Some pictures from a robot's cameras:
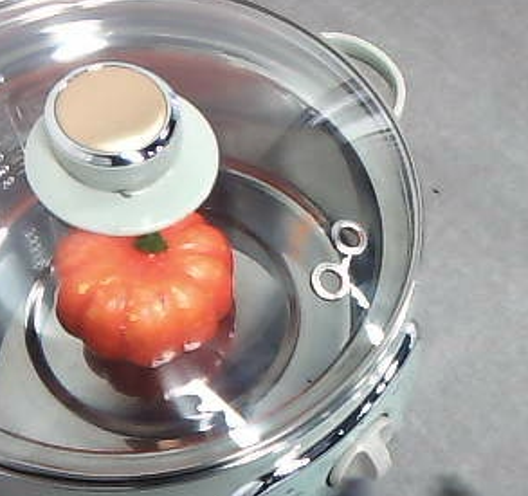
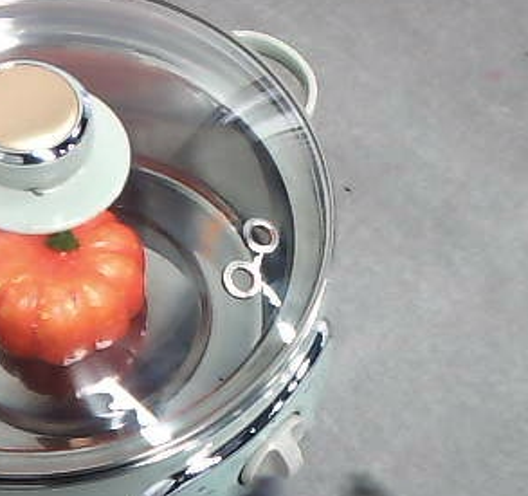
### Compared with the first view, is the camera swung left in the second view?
no

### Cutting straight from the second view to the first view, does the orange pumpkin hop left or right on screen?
right

